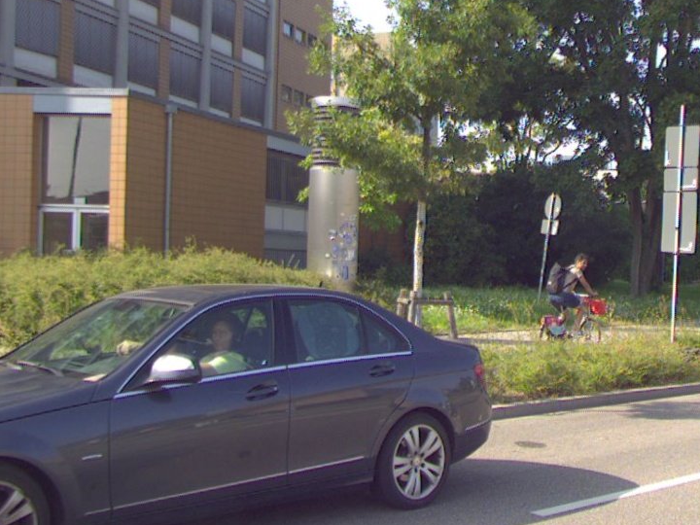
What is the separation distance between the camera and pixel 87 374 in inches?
202

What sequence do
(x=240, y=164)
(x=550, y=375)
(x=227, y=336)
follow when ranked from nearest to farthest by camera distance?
1. (x=227, y=336)
2. (x=550, y=375)
3. (x=240, y=164)

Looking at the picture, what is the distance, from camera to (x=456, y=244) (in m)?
37.3

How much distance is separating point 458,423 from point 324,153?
15.5ft

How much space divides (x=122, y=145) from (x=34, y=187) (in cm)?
259

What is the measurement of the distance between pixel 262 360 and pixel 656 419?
18.8ft

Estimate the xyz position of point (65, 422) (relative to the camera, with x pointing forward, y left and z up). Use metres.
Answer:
(4.80, 1.39, -0.76)

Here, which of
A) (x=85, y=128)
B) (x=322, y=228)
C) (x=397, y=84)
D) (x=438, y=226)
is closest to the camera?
(x=397, y=84)

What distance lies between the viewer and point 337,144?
1051 cm

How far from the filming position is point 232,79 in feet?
168

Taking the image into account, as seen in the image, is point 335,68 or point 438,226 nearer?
point 335,68

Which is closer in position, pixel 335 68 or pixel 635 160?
pixel 335 68

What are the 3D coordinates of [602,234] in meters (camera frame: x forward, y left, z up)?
(41.24, -10.97, 1.17)

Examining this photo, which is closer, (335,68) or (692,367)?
(335,68)

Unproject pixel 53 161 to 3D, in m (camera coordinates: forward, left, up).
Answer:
(24.44, 7.29, 2.40)

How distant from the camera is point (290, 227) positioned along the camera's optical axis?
100 ft

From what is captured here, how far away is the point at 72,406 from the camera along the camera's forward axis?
4.79m

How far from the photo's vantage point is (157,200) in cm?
2404

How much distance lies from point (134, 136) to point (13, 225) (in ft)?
12.0

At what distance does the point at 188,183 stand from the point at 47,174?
338cm

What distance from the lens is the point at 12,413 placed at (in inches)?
185

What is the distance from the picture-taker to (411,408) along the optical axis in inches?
242

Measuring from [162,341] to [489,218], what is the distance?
37340 mm
